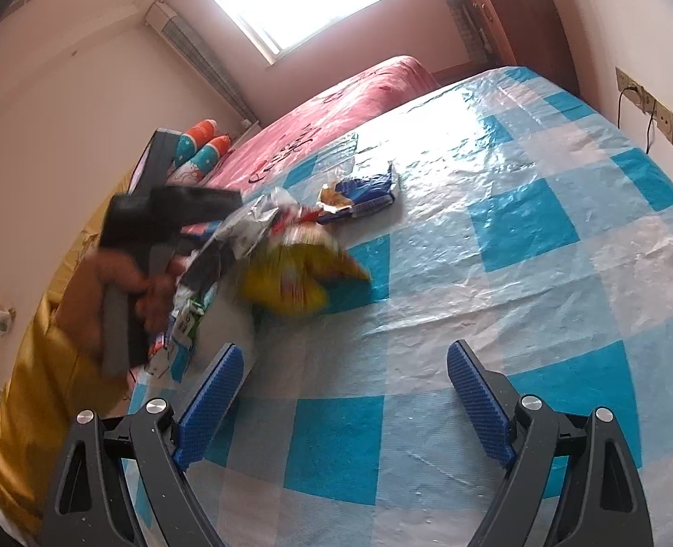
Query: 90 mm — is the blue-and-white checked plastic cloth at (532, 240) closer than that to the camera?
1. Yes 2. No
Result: 2.
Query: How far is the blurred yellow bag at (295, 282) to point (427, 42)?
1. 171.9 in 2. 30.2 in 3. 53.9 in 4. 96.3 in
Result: 4.
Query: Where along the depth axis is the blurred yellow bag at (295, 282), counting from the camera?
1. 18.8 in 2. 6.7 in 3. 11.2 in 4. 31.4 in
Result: 2.
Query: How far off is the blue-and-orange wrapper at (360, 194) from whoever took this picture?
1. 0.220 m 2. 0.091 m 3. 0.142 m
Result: 1.
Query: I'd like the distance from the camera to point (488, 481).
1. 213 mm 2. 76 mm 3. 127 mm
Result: 2.
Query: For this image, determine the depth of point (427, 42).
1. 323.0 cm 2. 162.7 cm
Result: 2.
